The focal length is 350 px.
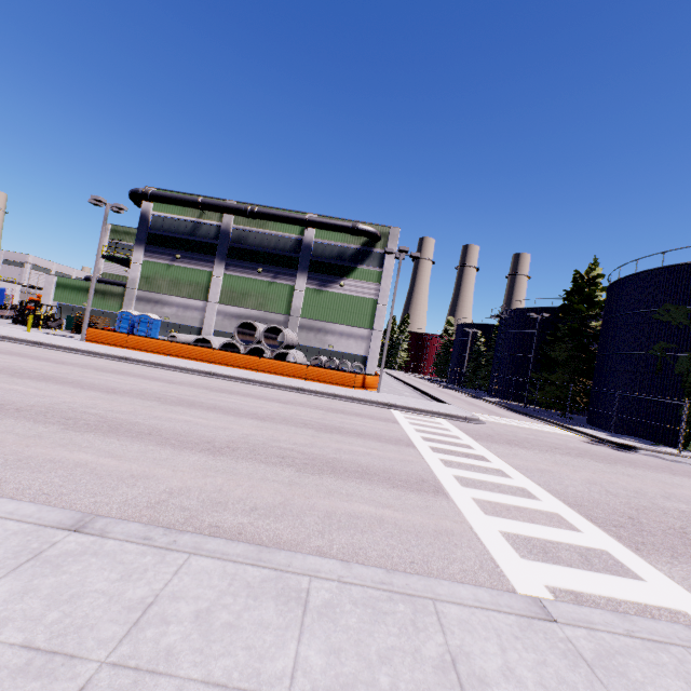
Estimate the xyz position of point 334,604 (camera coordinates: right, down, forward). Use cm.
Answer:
(-10, 239, 320)

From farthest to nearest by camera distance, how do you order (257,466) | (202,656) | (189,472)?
(257,466)
(189,472)
(202,656)

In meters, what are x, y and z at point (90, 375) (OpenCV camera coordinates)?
(-10.11, 1.18, 13.68)

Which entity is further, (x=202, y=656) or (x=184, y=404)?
(x=184, y=404)

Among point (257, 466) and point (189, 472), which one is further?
point (257, 466)

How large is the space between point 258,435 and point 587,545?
7.38m

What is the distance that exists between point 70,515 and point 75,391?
8.65 m

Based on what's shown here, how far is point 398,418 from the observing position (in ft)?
53.1

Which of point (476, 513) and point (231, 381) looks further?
point (231, 381)

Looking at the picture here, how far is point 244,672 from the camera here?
7.88 ft

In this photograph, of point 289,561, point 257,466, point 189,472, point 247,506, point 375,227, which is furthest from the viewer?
point 375,227

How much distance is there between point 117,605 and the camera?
9.10 feet

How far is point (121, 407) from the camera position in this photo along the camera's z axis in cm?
970

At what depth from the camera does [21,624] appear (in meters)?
2.47

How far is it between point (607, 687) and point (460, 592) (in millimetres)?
1254

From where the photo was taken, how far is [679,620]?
431 centimetres

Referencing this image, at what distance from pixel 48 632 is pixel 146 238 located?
37.5 m

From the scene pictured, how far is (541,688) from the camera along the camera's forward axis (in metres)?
2.68

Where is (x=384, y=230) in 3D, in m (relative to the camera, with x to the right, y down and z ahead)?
(3.78, -11.02, 33.12)

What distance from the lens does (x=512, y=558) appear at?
5.11 m

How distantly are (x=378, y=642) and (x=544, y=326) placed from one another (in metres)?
46.2

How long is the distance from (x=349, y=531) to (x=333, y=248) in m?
30.7

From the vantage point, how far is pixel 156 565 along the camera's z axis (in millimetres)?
3303
